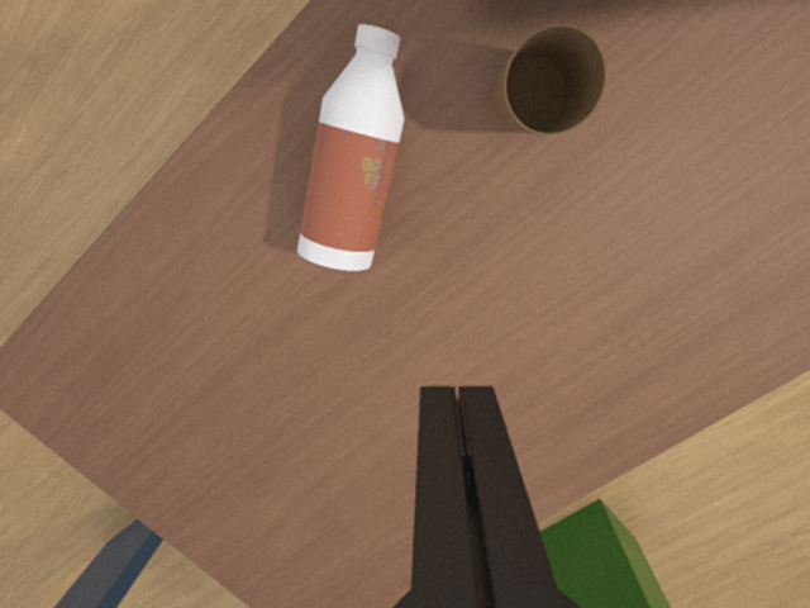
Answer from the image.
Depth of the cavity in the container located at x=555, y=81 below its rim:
3.0 in
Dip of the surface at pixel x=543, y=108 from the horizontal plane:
0°
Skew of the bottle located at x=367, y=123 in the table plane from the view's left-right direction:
76°
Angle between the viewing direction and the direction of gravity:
20°
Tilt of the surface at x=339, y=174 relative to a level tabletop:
6°
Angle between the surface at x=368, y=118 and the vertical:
73°
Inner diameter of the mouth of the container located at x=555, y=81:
2.3 in
